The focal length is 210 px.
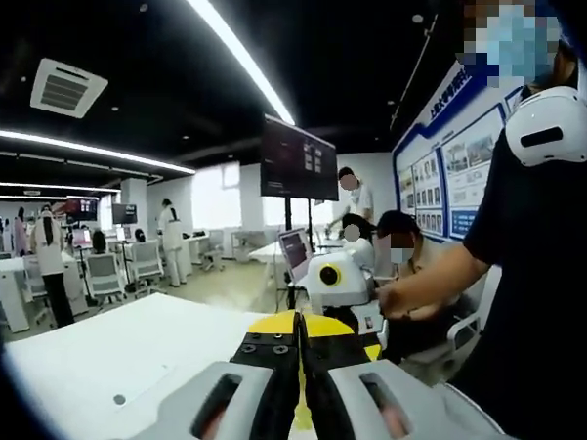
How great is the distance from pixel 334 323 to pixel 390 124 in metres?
4.08

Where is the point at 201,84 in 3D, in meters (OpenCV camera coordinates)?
(-1.211, -1.743, 2.071)

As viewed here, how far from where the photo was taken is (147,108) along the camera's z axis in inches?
86.45

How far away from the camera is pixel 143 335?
53.5 cm

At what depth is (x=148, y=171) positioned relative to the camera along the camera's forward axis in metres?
4.94

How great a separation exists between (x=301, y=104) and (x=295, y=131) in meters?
2.30

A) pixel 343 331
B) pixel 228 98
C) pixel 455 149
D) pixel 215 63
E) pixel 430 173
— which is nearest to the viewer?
pixel 343 331

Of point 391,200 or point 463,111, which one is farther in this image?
point 391,200

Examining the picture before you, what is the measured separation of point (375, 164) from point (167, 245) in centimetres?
460.5

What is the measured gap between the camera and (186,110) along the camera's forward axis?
2598 mm

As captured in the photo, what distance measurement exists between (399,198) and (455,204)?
7.573ft

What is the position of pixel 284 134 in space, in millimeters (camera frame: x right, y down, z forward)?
(-40, -375, 854)

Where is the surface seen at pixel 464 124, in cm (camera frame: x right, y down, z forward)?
(156.4, -86.8, 125.4)

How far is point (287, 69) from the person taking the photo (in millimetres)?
1982

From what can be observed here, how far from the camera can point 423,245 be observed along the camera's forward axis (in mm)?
803

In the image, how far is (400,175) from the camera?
3692 mm

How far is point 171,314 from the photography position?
29.93 inches

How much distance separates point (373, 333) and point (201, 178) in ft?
19.70

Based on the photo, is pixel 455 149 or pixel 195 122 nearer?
pixel 455 149

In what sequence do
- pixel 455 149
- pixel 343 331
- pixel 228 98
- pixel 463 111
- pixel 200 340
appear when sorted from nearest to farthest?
pixel 343 331
pixel 200 340
pixel 463 111
pixel 455 149
pixel 228 98

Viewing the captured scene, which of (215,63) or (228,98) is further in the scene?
(228,98)

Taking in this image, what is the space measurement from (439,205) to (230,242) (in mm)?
4569

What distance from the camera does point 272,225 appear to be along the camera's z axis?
4.95m
